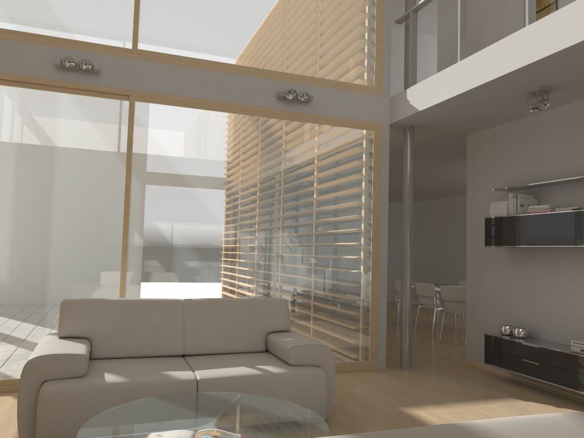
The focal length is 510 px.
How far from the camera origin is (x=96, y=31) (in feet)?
15.3

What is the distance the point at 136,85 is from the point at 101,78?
31cm

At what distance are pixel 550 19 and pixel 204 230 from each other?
335 cm

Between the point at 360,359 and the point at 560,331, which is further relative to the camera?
the point at 360,359

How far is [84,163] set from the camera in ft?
14.9

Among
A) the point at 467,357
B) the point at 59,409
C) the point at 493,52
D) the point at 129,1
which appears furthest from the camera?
the point at 467,357

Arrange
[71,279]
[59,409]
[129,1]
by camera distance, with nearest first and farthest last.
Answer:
[59,409], [71,279], [129,1]

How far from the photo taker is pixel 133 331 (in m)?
3.75

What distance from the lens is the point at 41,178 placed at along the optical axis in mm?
4427

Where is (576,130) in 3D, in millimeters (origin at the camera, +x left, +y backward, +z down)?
(-2622, -4665, -818)

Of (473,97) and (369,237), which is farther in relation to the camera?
(369,237)

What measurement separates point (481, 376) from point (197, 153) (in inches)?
146

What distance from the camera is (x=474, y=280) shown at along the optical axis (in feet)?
19.2

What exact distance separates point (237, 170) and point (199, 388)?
237 cm

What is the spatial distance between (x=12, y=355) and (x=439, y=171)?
6873mm

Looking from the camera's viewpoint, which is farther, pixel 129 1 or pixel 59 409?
pixel 129 1

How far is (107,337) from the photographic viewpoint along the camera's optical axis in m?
3.67

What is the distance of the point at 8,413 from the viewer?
3695 millimetres

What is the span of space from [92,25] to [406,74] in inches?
131

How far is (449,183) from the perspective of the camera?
10.0 meters

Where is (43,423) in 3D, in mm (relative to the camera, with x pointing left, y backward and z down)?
(1441, -2928, 1183)

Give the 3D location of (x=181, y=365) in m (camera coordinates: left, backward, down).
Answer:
(0.77, -3.53, 1.03)

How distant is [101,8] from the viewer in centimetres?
468
